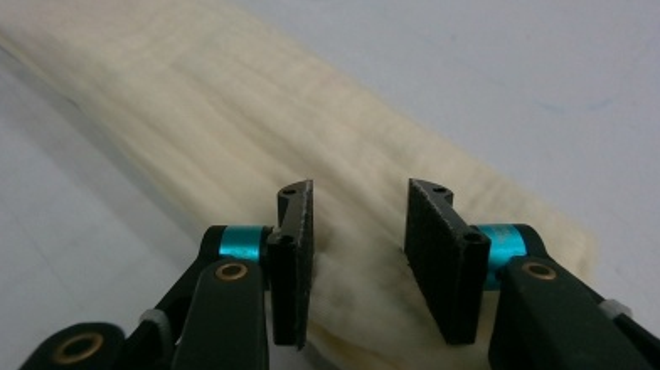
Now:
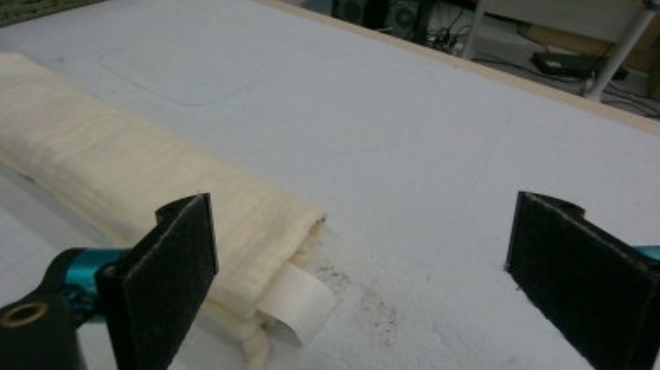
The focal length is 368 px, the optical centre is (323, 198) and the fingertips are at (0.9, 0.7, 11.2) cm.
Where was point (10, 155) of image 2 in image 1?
[41, 65]
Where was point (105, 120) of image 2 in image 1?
[188, 11]
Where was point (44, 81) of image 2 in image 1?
out of view
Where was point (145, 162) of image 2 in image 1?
[266, 100]
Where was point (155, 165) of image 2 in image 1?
[284, 108]
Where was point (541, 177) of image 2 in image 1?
out of view
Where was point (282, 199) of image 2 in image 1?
[516, 197]
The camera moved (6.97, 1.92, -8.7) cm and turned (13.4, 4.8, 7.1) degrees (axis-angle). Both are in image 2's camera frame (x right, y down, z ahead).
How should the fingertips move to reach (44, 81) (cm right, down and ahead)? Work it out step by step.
Match in image 1: out of view, so can't triangulate
Depth ≈ 25.8 cm
Right of the camera ≈ -19.8 cm
Down from the camera ≈ -8.3 cm
From the fingertips = (right, down, depth) − fingertips = (-19.8, -8.3, 25.8) − (0.9, 0.7, 11.2) = (-20.7, -9.0, 14.6) cm
Would the fingertips close on that exact spot? no
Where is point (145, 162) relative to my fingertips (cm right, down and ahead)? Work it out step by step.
Match in image 1: (266, 100)
Lens distortion: small
Corrected for the turn = (266, 100) rotated by (-13.4, -4.8, -7.1) degrees = (230, 197)
Disparity in x = 230 − 145 = 85 px
Pixels from centre = 230 − 323 = -93 px
Depth = (focal length × move right − pixels from centre × move ahead) / disparity = (368 × 6.97 − (-93) × (-8.7)) / 85 = (2564.96 − 809.1) / 85 = 1755.86 / 85 = 20.7 cm
Right of the camera = (x − centre x) × depth / focal length = (145 − 323) × 20.7 / 368 = -10.0 cm
Down from the camera = (y − centre y) × depth / focal length = (162 − 198) × 20.7 / 368 = -2.0 cm
From the fingertips = (right, down, depth) − fingertips = (-10.0, -2.0, 20.7) − (0.9, 0.7, 11.2) = (-10.9, -2.7, 9.5) cm
Would the fingertips close on that exact spot? no
